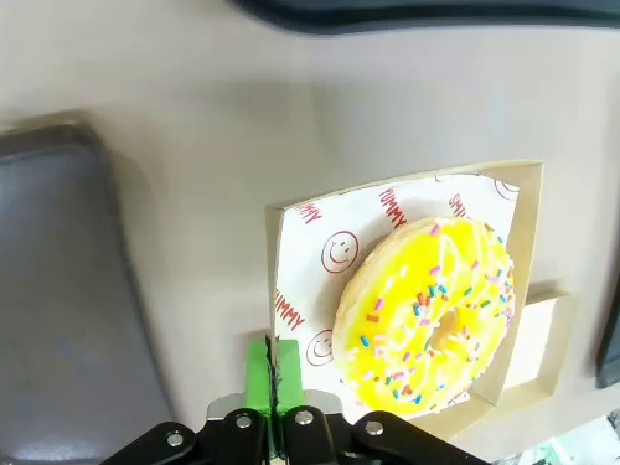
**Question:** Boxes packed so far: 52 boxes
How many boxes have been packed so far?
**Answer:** 52 boxes

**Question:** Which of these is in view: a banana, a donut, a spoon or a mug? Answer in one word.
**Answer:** Donut

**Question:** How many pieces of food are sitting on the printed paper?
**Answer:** There is one piece of food on the paper.

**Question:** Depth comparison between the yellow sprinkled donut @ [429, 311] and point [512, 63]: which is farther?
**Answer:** Point [512, 63]

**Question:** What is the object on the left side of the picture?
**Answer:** It is a dark, flat object with rounded corners, like a tray.

